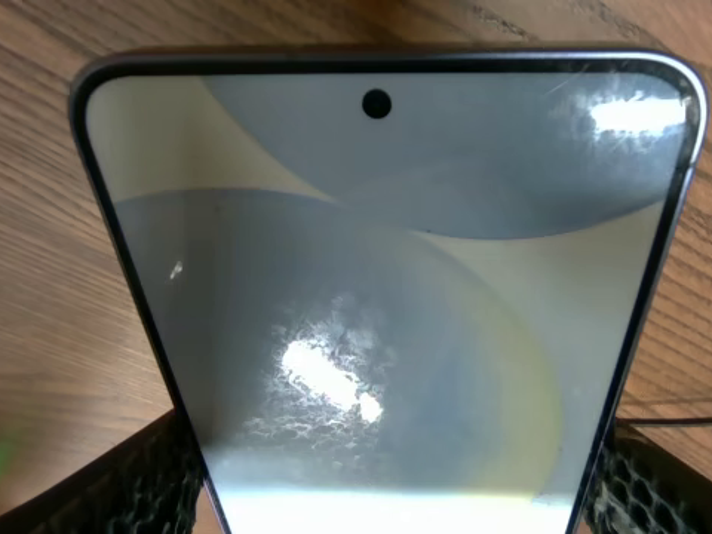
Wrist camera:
**Question:** What is the depth value of the point at (x=52, y=389)?
[A] 5.9 inches
[B] 16.8 inches
[C] 9.9 inches
**Answer:** [C]

**Question:** How far is the point at (x=34, y=429) to the point at (x=705, y=174)?
[A] 13.4 inches
[B] 8.6 inches
**Answer:** [A]

**Question:** Find the distance between the point at (x=595, y=472) and the camera.
[A] 2.1 inches
[B] 3.3 inches
**Answer:** [B]

**Question:** What's the camera's distance to the point at (x=34, y=169)?
[A] 3.3 inches
[B] 6.7 inches
**Answer:** [B]

